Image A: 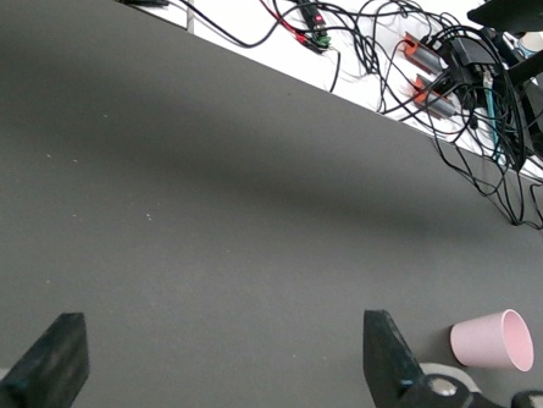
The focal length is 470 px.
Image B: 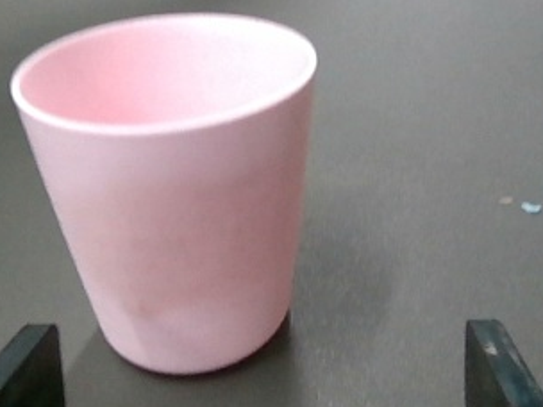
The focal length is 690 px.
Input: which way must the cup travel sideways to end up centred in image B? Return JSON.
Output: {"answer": "right"}
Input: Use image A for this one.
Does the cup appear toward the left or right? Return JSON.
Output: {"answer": "right"}
